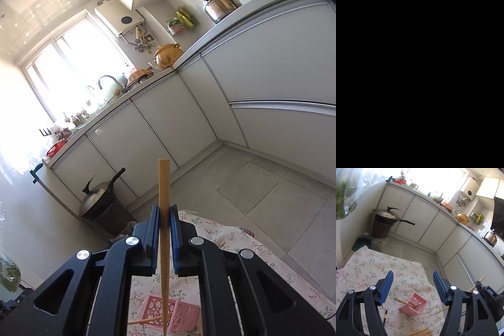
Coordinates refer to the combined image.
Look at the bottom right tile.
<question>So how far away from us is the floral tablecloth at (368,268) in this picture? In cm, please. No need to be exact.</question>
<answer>Approx. 34 cm</answer>
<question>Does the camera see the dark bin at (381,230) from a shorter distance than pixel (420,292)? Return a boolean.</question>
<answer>False</answer>
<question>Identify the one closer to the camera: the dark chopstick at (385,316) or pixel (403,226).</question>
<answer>The dark chopstick at (385,316)</answer>
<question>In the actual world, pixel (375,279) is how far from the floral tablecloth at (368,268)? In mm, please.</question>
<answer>Approx. 69 mm</answer>
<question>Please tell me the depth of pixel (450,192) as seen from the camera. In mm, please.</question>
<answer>Approx. 1268 mm</answer>
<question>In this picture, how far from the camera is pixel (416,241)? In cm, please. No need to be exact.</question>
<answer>Approx. 129 cm</answer>
